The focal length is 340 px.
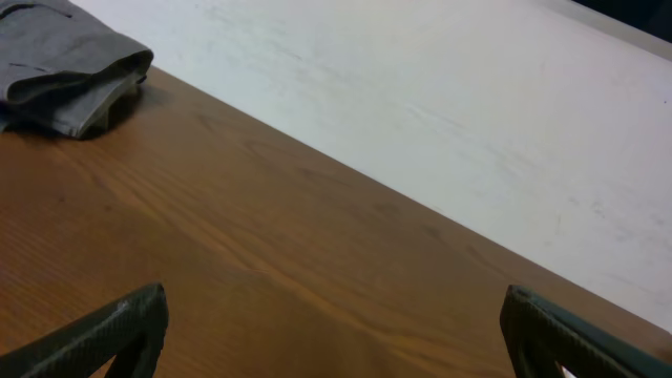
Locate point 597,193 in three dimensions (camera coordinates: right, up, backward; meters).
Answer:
(0.421, -0.010, -0.536)

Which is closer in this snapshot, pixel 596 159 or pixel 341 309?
pixel 341 309

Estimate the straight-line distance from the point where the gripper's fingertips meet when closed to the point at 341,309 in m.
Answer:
0.258

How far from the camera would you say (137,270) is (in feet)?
0.931

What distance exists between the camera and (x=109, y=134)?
42.5 centimetres

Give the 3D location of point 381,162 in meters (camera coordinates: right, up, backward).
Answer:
(0.088, 0.045, -0.614)

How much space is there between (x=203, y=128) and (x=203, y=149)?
67 millimetres

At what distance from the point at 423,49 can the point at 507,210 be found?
0.305 metres

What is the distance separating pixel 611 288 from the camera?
1.913ft

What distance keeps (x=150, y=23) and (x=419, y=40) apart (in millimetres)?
499

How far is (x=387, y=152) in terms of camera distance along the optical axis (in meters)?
0.604

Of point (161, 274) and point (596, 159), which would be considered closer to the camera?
point (161, 274)

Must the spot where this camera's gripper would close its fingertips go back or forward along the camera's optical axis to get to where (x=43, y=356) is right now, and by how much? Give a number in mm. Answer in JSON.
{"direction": "back", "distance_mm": 37}

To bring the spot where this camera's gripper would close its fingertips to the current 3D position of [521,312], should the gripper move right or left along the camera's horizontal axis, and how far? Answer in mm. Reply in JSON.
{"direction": "right", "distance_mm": 48}

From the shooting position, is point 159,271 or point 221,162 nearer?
point 159,271

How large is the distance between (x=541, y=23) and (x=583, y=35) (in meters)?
0.058

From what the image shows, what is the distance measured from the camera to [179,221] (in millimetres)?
350

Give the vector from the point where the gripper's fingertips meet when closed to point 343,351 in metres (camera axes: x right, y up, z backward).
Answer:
(0.010, -0.110, -0.204)

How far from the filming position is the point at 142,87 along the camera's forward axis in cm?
57.1

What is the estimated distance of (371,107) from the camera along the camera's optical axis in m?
0.583

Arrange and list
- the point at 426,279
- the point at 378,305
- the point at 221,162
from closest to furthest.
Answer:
the point at 378,305
the point at 426,279
the point at 221,162

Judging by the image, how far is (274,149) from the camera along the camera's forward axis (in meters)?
0.573

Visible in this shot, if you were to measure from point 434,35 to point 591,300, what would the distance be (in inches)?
20.10

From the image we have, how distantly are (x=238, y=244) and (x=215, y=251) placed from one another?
2.7 cm

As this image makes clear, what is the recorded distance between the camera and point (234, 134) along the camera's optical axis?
562 millimetres

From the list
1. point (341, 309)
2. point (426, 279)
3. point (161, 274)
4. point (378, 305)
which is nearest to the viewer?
point (161, 274)

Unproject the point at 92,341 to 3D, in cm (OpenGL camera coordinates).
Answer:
(-4.8, -3.1, -6.7)
